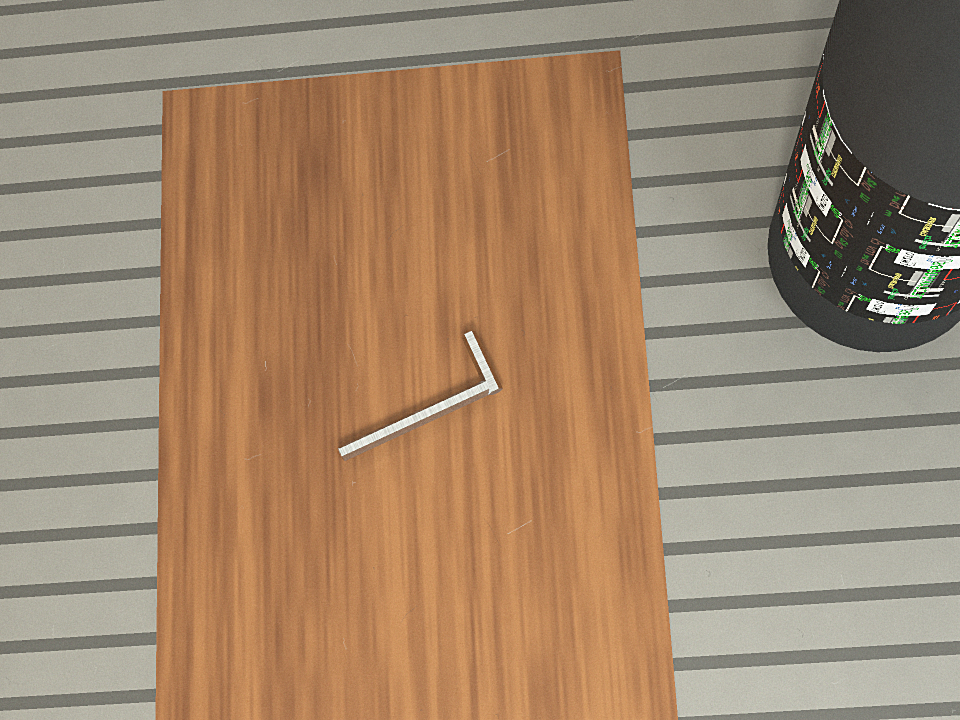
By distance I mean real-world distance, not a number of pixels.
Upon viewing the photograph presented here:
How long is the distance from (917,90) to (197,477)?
1.089ft

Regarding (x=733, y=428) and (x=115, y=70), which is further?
(x=115, y=70)

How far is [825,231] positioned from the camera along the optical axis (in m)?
0.479

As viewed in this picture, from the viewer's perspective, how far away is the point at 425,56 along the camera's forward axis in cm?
61.4

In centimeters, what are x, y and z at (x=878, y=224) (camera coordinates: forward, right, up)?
(44.3, 12.6, 4.3)

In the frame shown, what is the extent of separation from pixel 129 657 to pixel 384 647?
0.102 m

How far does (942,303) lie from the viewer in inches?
19.74

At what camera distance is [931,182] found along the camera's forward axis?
1.314ft

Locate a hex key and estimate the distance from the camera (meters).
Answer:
[436,408], 0.564 meters

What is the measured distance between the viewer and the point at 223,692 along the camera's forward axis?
1.796 feet

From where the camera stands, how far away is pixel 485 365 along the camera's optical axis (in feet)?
1.861

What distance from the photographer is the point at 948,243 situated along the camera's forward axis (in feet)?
1.439

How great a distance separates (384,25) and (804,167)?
0.227 meters

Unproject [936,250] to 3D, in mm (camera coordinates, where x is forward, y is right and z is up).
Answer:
(446, 146, 35)

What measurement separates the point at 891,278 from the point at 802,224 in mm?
39

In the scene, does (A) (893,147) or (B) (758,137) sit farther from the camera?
(B) (758,137)

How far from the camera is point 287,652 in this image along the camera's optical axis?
549mm
